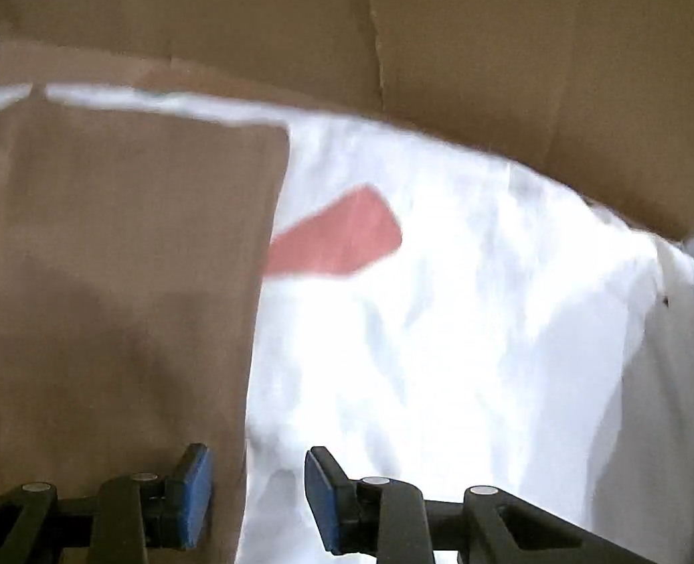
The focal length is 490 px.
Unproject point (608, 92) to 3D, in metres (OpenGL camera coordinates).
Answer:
(0.148, 0.108, -0.236)

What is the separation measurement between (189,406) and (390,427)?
84mm

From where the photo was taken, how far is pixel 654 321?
0.229 m

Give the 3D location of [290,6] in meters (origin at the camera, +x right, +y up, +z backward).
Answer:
(-0.033, 0.201, -0.321)

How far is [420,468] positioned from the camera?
18.8 centimetres

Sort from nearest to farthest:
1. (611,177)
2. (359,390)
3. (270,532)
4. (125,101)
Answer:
(270,532) < (359,390) < (611,177) < (125,101)

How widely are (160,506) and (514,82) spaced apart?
11.11 inches

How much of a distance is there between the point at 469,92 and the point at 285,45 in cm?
14.6

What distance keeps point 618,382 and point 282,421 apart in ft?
0.525

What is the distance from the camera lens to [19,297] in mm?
220

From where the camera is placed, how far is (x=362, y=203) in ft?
0.894

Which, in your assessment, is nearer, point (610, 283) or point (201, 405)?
point (201, 405)

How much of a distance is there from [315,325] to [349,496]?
0.128 m

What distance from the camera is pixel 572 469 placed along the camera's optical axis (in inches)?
7.41

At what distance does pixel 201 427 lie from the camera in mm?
189

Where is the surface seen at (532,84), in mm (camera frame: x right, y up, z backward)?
(112, 117, -263)

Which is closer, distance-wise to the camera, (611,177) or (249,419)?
(249,419)

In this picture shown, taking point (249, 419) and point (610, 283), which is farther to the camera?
point (610, 283)

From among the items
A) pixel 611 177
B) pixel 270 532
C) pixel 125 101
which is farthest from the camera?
pixel 125 101

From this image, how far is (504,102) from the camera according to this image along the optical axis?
0.285m

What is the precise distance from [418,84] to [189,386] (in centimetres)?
23.8

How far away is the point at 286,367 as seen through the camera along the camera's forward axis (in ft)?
0.697

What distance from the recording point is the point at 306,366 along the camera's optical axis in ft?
0.701
